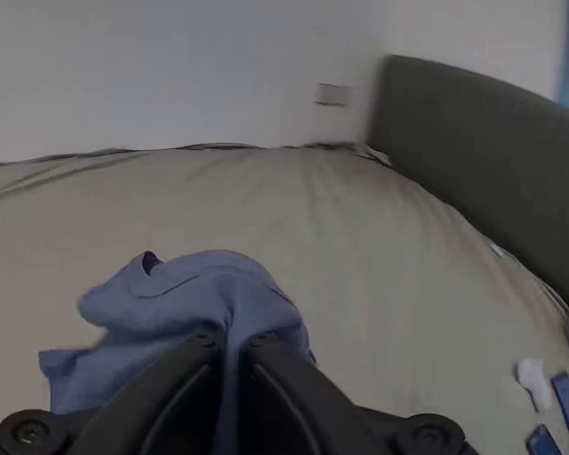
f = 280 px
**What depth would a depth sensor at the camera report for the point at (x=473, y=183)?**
about 86.4 cm

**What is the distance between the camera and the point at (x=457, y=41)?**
about 85.9 cm

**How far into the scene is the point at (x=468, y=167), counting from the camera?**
about 87.6 cm

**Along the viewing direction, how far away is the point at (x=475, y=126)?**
about 82.5 cm

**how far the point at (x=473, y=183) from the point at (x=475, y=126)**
about 19.6 cm

